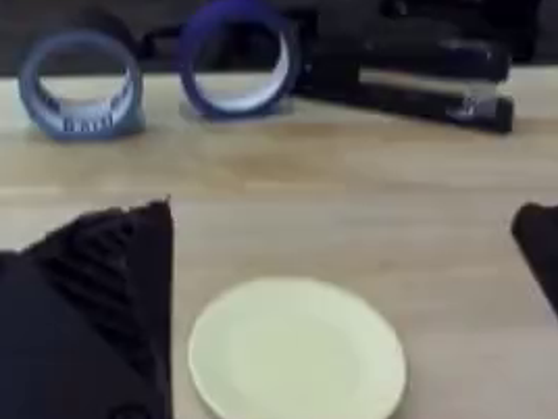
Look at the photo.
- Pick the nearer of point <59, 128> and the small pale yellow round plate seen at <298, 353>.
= small pale yellow round plate seen at <298, 353>
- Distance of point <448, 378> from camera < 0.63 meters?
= yes
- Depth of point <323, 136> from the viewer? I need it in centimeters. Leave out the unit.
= 60.9
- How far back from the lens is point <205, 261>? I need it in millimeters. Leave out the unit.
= 484
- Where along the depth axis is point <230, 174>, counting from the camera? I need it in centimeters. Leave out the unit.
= 56.0
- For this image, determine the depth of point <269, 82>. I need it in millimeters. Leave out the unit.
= 621
